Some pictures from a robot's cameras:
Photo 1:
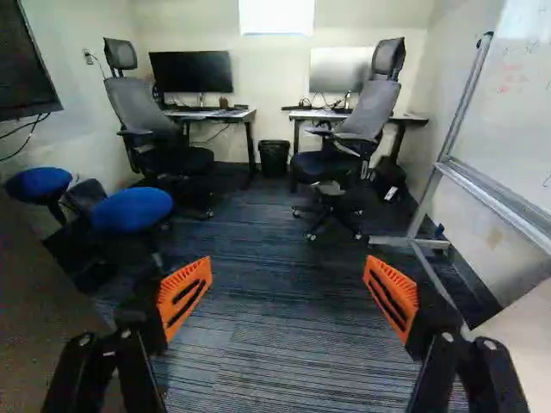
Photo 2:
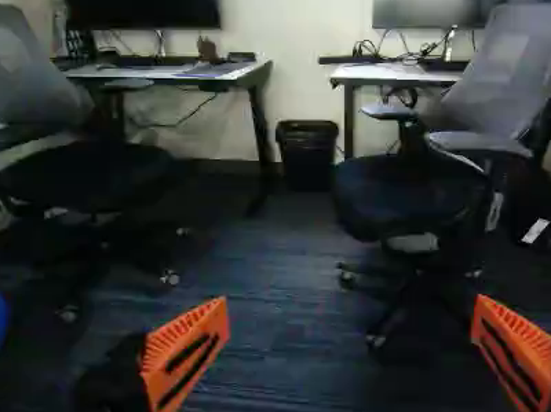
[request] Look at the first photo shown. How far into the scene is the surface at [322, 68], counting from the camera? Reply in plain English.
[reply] 203 cm.
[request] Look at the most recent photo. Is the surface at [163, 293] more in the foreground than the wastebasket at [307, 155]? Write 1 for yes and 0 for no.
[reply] 1
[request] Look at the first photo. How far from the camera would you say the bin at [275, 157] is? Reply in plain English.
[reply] The depth is 246 cm.
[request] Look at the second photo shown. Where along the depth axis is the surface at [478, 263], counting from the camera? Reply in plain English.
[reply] I'd say 137 cm.
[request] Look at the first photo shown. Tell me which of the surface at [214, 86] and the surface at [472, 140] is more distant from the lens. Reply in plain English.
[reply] The surface at [214, 86], it's more distant.
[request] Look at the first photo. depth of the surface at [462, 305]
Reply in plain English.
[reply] Roughly 113 cm.
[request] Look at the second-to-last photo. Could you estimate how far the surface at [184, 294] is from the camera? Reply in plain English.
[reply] Looks like 15 cm.
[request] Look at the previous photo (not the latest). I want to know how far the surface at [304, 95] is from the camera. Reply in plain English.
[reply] Somewhere near 228 cm.
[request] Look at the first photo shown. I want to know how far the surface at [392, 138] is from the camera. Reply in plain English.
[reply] Depth: 234 cm.
